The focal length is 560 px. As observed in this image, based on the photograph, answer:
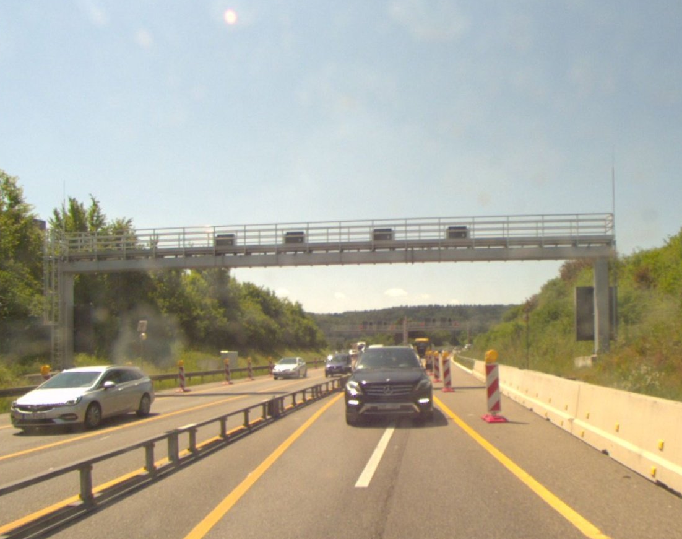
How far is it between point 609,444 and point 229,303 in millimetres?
61855

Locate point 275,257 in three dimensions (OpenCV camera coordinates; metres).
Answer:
(-2.98, -0.43, 26.87)

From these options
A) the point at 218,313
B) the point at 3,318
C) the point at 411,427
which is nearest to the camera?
the point at 411,427

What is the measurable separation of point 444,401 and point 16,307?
22.1m

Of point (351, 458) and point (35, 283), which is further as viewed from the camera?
point (35, 283)

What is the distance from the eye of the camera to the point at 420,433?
10921mm

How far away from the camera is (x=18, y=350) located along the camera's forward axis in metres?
28.8

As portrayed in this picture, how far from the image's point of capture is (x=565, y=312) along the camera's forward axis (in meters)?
33.9

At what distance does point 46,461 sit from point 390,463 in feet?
20.4

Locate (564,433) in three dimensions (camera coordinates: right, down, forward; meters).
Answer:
(4.17, 3.05, 10.00)

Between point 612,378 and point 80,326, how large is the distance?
24.8 metres

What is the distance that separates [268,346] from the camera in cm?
7373

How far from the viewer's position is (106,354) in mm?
35049

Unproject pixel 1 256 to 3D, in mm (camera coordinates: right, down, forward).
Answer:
(-18329, -526, 31714)

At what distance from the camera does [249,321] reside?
63437 millimetres

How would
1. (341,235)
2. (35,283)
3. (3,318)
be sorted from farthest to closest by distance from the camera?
1. (35,283)
2. (3,318)
3. (341,235)

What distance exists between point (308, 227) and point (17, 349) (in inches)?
625

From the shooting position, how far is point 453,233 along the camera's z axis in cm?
2651

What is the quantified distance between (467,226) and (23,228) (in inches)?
1045

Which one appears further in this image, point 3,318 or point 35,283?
point 35,283

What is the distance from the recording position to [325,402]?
1901 centimetres

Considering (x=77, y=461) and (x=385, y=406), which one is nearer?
(x=77, y=461)

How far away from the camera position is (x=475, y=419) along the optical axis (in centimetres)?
1278
